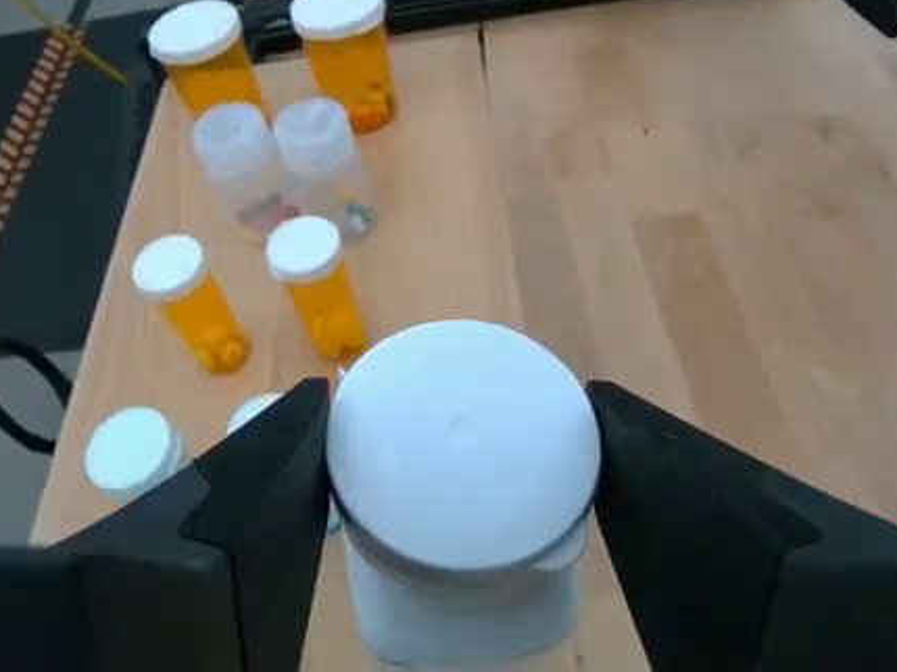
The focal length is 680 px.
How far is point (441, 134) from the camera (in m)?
0.351
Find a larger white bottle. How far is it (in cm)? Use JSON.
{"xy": [462, 453], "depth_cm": 9.4}
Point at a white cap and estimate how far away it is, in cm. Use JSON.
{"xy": [336, 11], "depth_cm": 31.6}
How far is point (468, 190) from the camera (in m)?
0.324
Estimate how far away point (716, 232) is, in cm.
47.0
